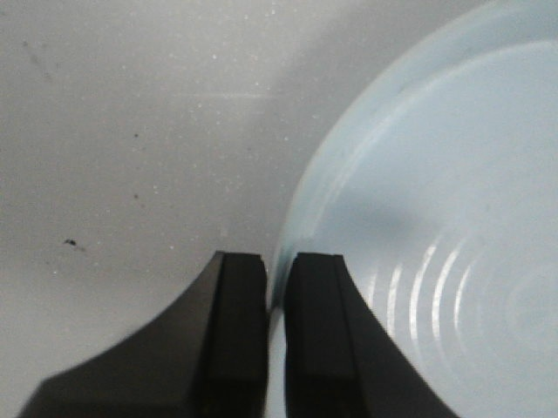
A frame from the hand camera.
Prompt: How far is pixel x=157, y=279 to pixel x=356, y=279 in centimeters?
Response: 6.0

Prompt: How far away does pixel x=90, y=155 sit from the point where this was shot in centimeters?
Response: 12.1

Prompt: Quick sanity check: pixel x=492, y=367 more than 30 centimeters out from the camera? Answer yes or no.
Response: No

